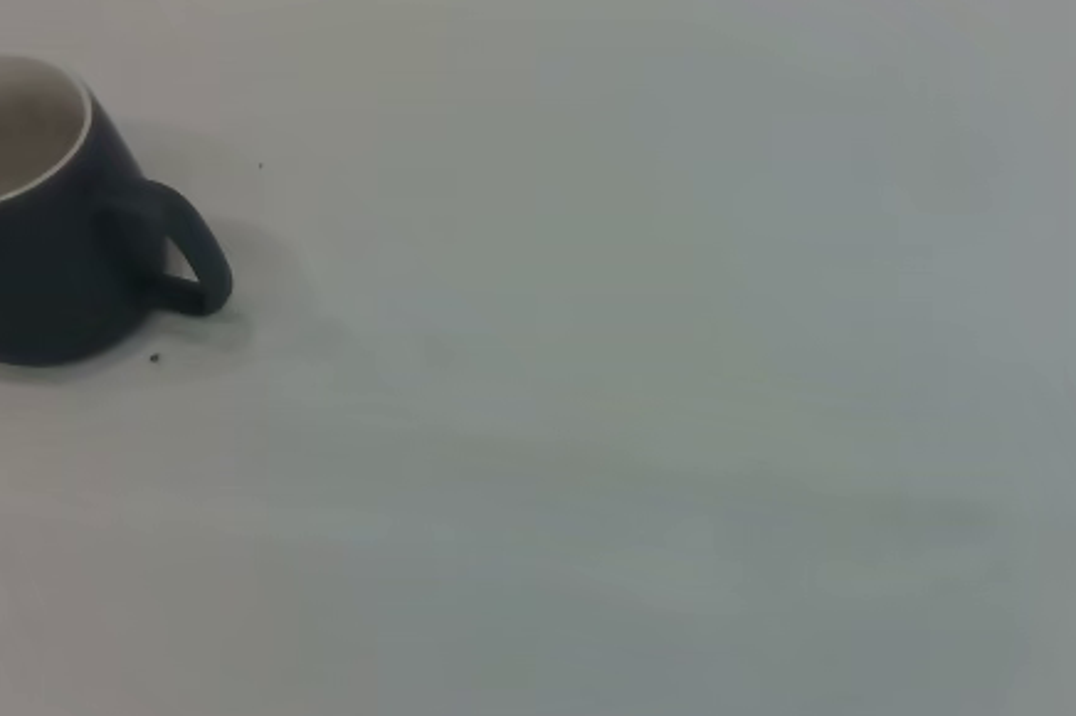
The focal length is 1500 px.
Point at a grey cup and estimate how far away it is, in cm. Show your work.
Location: (3, 233)
Edges: (67, 75), (67, 361)
Size in pixels = 361 − 75 = 286 px
Actual size ≈ 10.2 cm
Distance = focal length × actual size ÷ size in pixels = 1500 × 10.2 ÷ 286 = 53.5 cm
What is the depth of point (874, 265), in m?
0.585
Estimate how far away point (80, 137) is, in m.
0.503
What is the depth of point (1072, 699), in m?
0.493
